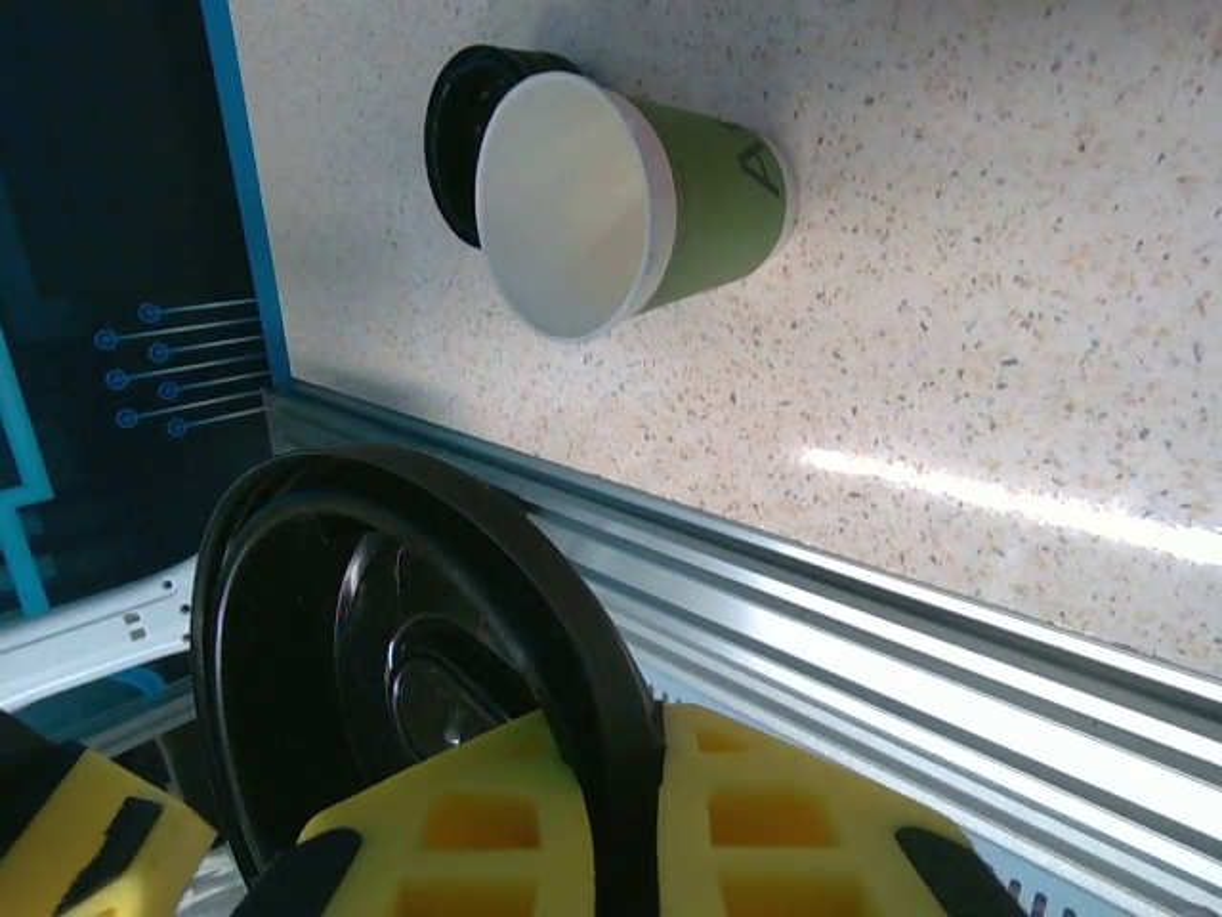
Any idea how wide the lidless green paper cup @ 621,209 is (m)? It's about 0.078 meters across.
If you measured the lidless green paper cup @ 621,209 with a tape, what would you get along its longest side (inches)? I make the lidless green paper cup @ 621,209 about 4.6 inches.
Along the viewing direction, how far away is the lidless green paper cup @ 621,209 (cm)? Estimated at 32.5 centimeters.
